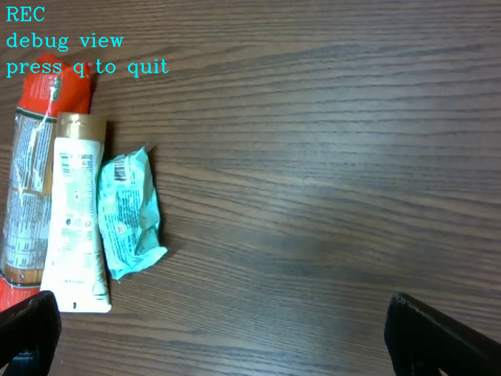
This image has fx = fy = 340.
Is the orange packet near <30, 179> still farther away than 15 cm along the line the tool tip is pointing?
Yes

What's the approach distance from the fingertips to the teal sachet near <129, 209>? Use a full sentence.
The remaining forward travel before the fingers are even with the teal sachet near <129, 209> is 22.2 cm.

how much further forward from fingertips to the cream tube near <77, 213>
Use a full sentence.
Along where the gripper points, the separation between its tips and the cream tube near <77, 213> is 22.5 cm.

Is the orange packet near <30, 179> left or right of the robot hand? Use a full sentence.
To center on the orange packet near <30, 179>, the arm must translate left.

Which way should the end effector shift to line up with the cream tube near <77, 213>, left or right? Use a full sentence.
Compared with the jaws, the cream tube near <77, 213> is off to the left.

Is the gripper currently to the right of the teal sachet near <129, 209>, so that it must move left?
Yes

